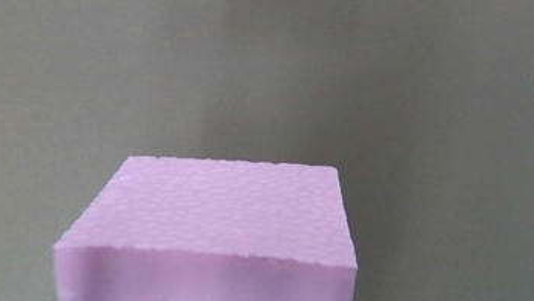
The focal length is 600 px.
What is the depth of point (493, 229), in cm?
32.5
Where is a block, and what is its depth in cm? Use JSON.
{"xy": [207, 272], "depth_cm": 11.4}
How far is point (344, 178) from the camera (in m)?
0.311
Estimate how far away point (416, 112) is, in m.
0.304
